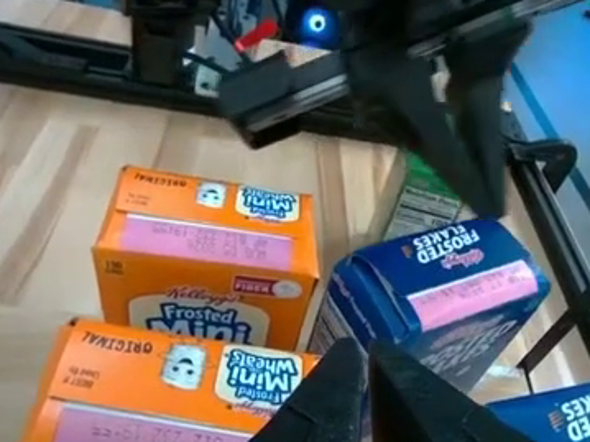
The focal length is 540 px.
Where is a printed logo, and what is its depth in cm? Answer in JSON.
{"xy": [263, 204], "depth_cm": 18.8}
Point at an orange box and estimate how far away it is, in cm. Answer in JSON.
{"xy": [204, 252], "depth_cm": 17.3}
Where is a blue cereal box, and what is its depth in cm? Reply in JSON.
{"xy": [437, 290], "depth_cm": 18.2}
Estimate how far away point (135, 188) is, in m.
0.180
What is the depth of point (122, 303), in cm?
18.5
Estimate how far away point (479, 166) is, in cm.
22.8
